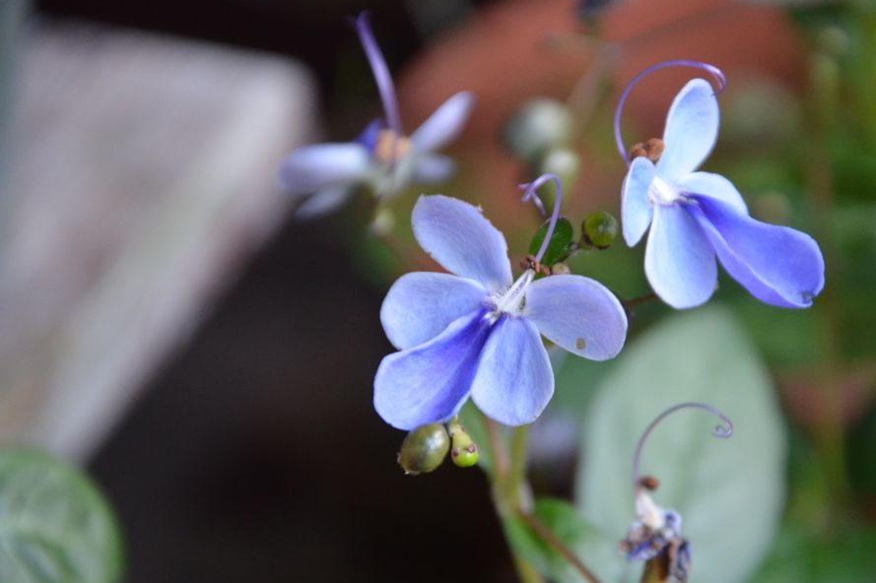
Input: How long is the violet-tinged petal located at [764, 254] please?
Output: ~16 mm
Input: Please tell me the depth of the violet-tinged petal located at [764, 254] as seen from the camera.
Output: ~173 mm
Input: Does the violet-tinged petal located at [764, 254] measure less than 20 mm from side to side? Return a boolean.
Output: true
